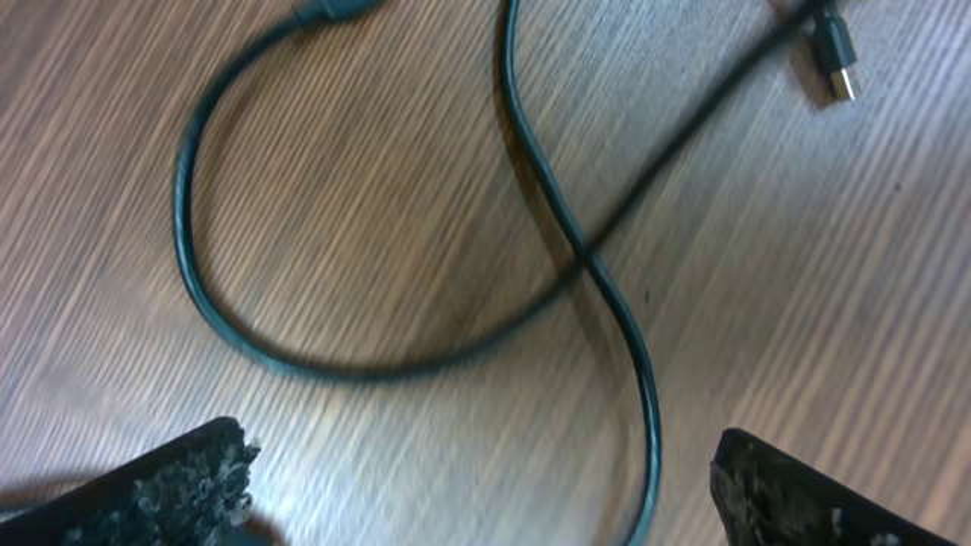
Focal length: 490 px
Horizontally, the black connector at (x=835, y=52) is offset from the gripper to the right.
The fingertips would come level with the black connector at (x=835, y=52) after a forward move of 5.5 inches.
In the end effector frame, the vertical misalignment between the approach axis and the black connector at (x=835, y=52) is 2.6 inches up.
